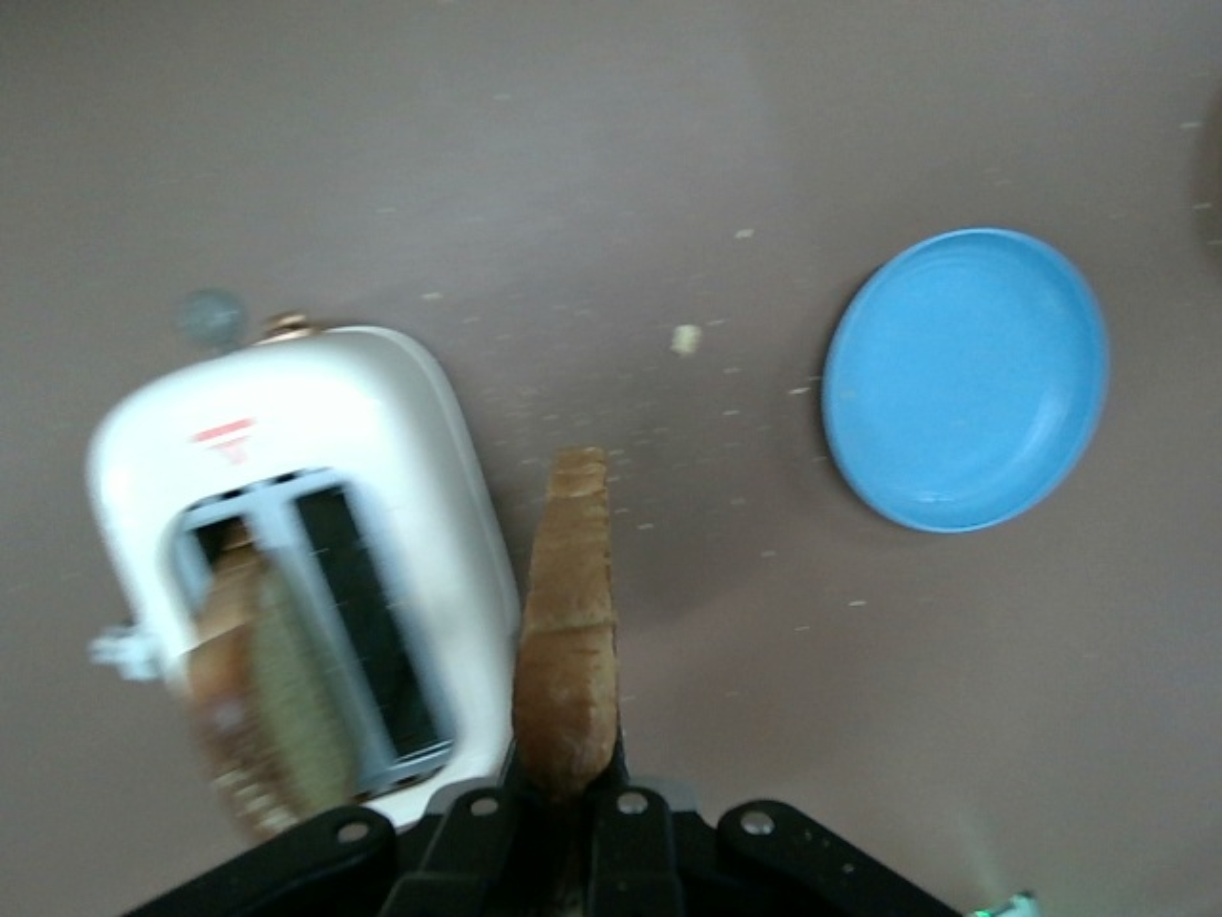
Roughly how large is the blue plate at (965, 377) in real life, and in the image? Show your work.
Real size ≈ 19.8 cm
Edge pixels: (965, 230), (965, 530)
Size in the image = 530 - 230 = 300 px
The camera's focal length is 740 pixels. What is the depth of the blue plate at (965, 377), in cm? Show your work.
Distance = focal length * real size / size in the image = 740 * 19.8 / 300 = 48.8 cm
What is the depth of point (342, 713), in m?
0.321
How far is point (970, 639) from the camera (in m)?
0.547
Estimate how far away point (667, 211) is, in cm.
45.4
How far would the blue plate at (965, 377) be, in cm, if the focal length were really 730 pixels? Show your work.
Distance = focal length * real size / size in the image = 730 * 19.8 / 300 = 48.2 cm
